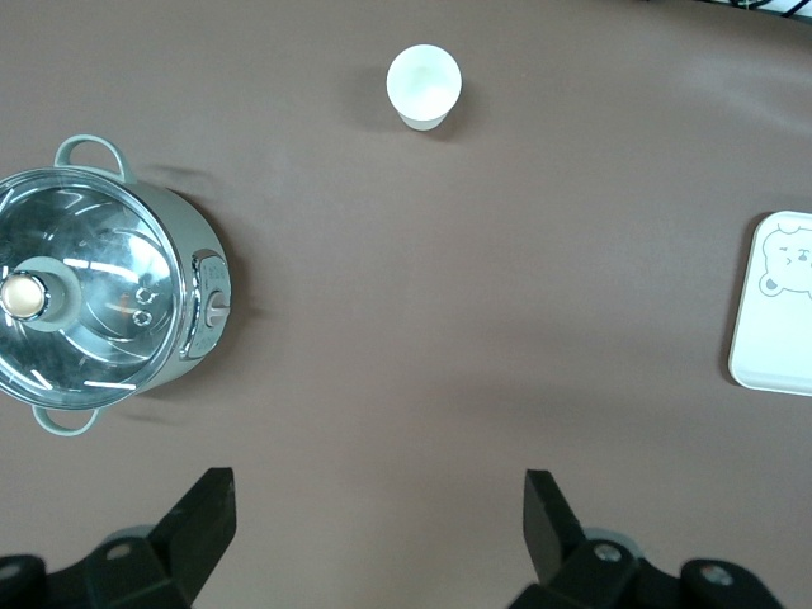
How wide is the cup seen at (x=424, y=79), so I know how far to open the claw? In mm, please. approximately 78 mm
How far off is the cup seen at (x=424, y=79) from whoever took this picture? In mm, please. approximately 524 mm
